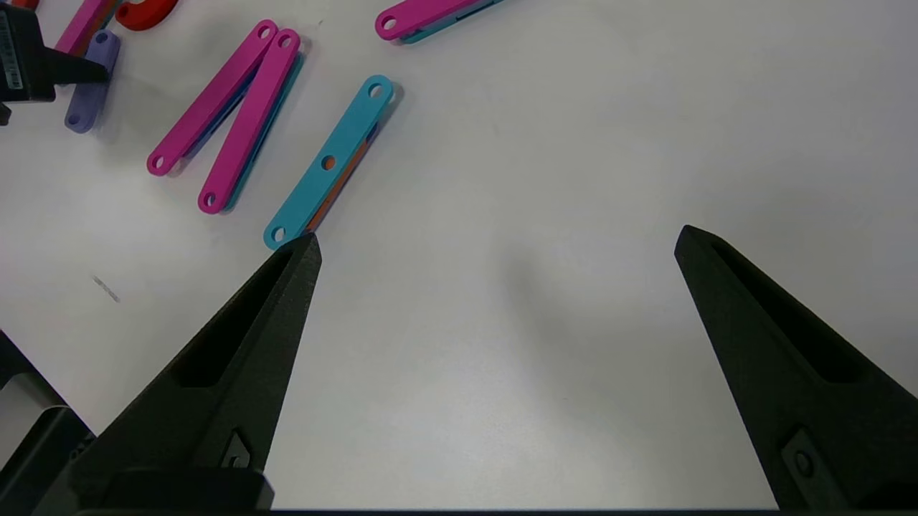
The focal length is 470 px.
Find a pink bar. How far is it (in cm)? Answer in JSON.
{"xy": [266, 87], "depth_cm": 29.4}
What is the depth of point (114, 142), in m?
0.343
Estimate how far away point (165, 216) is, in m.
0.313
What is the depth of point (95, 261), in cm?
32.4
